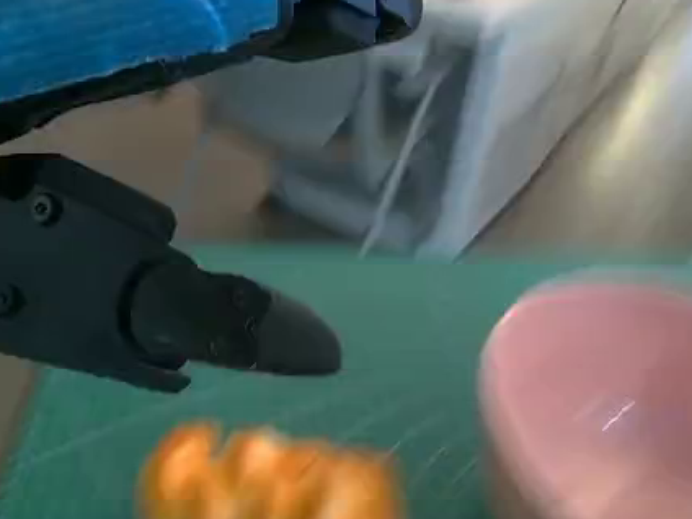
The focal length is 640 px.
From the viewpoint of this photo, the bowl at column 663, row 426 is 34.0 centimeters away.
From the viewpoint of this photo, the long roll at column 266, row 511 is 25.1 centimeters away.
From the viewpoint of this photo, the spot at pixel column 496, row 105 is 126.1 centimeters away.
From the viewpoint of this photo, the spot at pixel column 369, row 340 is 41.6 centimeters away.
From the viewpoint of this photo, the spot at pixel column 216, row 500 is 25.1 centimeters away.
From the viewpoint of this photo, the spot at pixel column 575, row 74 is 171.1 centimeters away.
